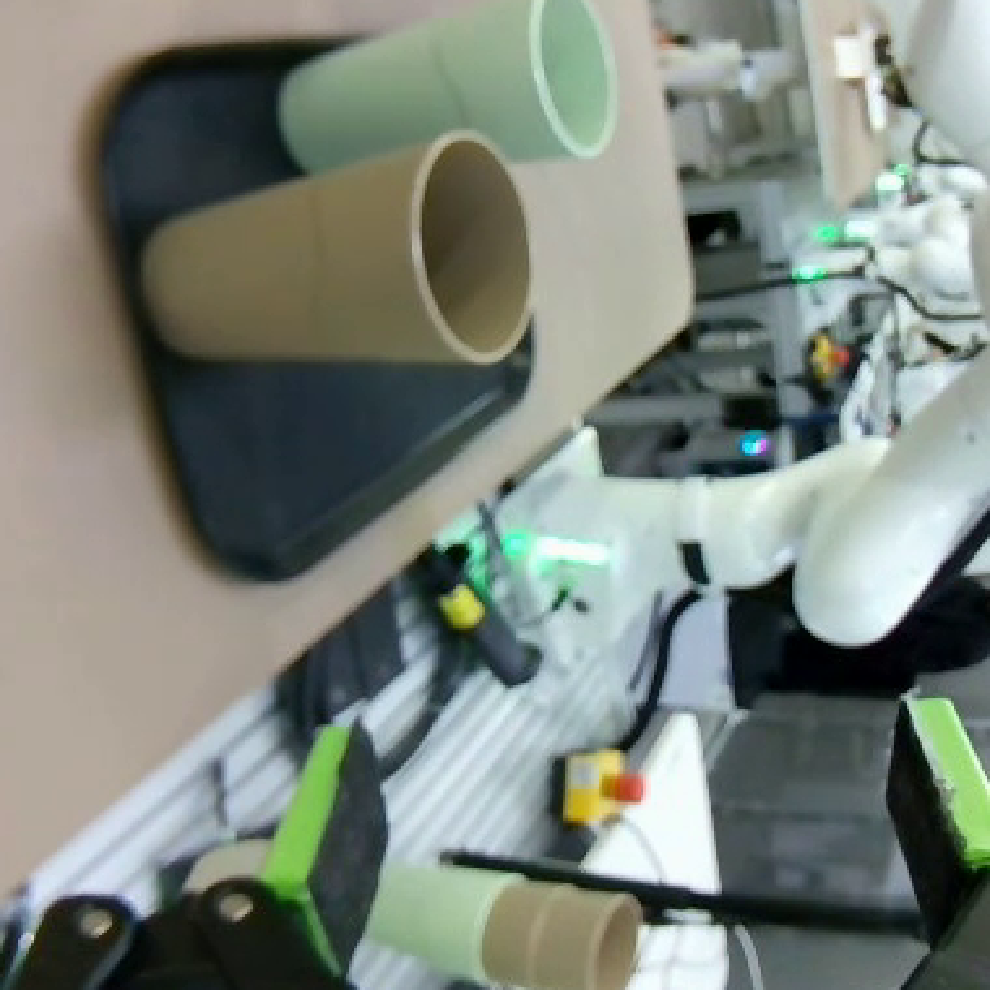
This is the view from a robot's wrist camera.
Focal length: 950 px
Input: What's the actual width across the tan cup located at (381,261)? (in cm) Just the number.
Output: 7.1
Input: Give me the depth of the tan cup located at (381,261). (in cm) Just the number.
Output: 31.6
